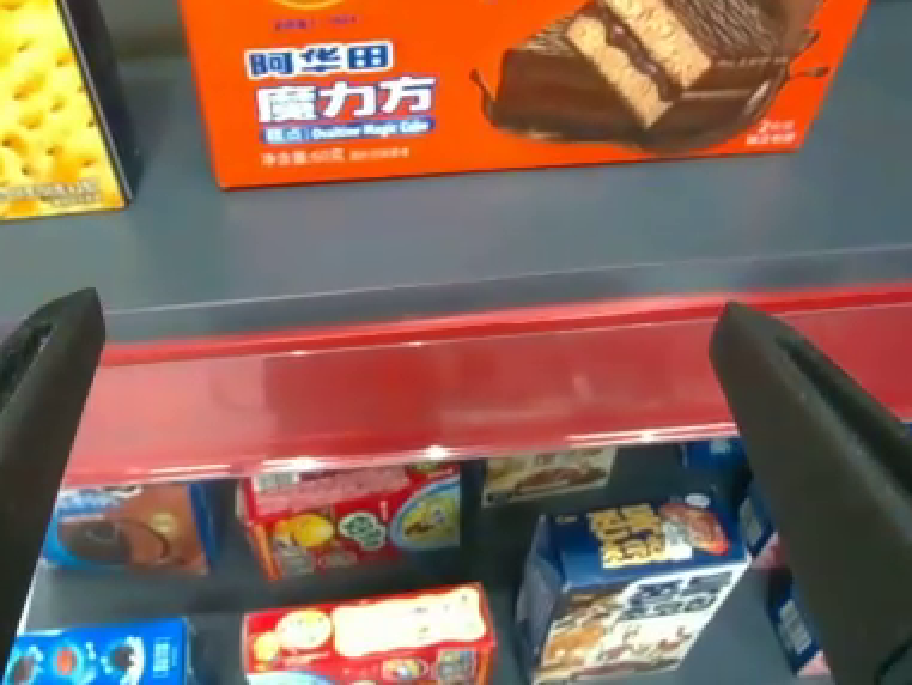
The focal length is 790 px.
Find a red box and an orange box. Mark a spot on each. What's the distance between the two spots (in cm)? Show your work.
Red box: at (388, 650), depth ≈ 44.0 cm
Orange box: at (410, 51), depth ≈ 20.0 cm
Offset in the image plane ≈ 23.8 cm
Depth offset = 44.0 - 20.0 = 24.0 cm
Distance = √(offset in the image plane² + depth offset²) = √(23.8² + 24.0²) = 33.8 cm
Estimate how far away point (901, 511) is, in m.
0.085
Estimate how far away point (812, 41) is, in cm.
20.4
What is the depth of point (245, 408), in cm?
19.9
